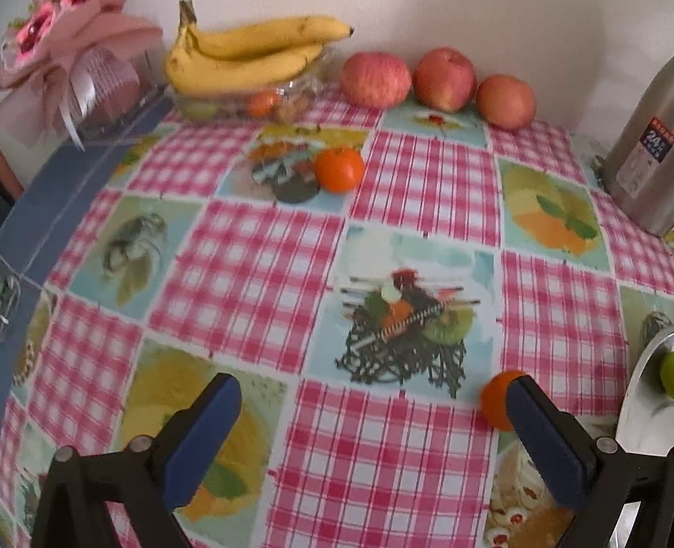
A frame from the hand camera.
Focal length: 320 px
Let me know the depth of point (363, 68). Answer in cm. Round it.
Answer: 28 centimetres.
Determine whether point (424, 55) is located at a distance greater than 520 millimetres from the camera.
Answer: No
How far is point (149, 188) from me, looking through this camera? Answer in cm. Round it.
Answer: I'd say 27 centimetres.
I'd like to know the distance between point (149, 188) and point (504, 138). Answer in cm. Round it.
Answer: They're about 38 centimetres apart.
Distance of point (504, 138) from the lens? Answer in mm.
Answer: Somewhere near 295 millimetres.
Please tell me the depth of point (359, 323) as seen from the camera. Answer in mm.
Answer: It's roughly 197 millimetres from the lens.
